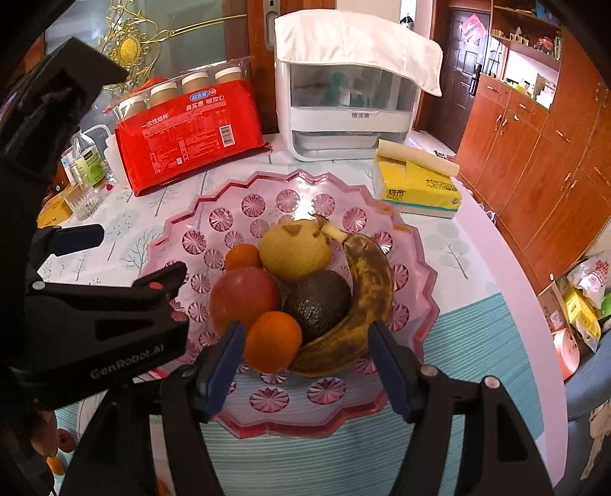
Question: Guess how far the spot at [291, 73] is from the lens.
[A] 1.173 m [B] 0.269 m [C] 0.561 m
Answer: B

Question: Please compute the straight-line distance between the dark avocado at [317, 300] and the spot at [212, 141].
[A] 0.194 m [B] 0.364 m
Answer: B

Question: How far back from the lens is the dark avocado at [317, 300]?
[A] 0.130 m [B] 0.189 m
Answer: B

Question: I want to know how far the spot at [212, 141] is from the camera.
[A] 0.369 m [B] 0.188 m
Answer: A

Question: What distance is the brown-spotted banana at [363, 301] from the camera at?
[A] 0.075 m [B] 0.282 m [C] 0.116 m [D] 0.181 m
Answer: D

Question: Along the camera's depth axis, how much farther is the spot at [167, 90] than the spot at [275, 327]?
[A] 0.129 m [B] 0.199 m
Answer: A

